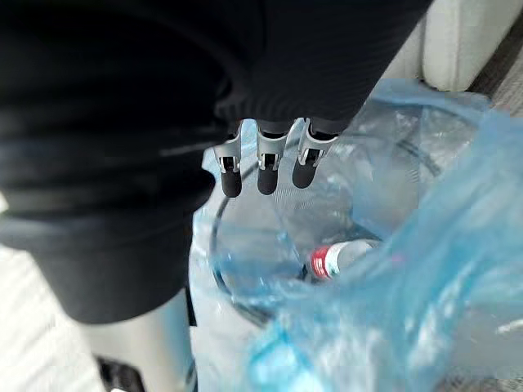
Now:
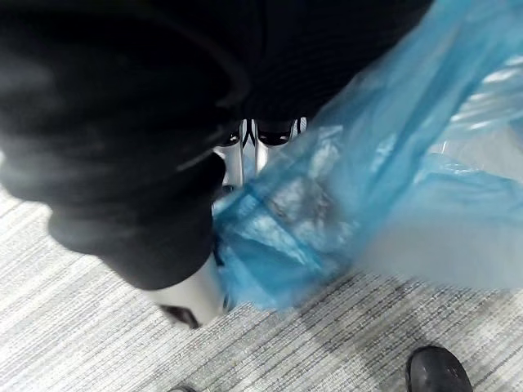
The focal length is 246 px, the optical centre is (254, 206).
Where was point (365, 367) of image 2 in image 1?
out of view
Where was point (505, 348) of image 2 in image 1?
out of view
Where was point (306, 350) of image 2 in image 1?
out of view
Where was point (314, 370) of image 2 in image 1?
out of view
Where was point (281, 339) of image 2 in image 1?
out of view
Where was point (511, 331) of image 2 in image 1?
out of view
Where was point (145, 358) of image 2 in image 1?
out of view
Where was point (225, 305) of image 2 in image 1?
on the gripper
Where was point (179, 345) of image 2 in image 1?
out of view
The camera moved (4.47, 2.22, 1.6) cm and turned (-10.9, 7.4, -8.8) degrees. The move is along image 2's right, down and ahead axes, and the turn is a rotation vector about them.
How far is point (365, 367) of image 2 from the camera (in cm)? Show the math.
Match in image 1: out of view, so can't triangulate
Estimated depth ≈ 42.1 cm
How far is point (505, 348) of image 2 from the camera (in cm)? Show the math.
Match in image 1: out of view, so can't triangulate
Estimated depth ≈ 39.8 cm
